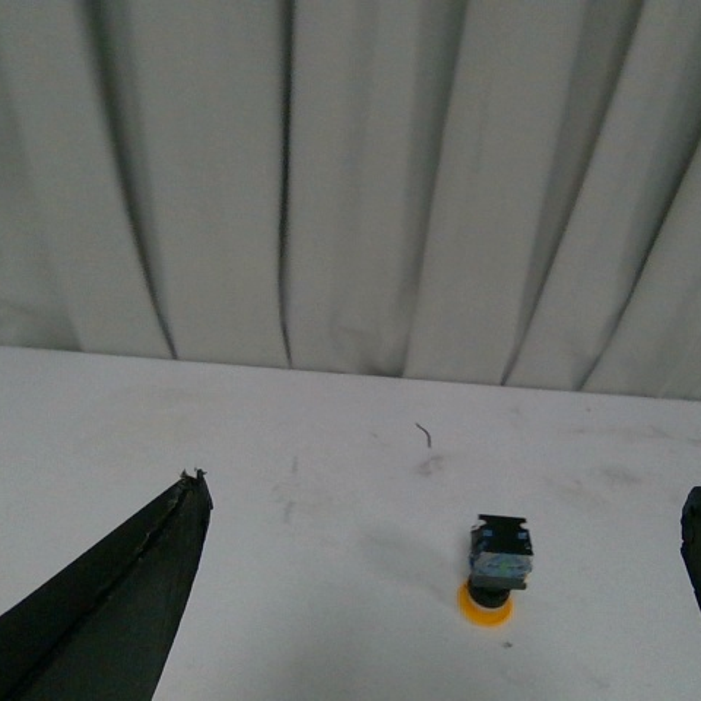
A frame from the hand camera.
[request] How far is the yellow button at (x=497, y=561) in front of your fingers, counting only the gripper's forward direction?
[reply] The forward offset of the yellow button at (x=497, y=561) from the gripper's fingertips along the gripper's pointing direction is 0.171 m.
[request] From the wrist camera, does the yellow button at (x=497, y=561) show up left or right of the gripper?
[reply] Horizontally, the yellow button at (x=497, y=561) is offset from the gripper to the right.
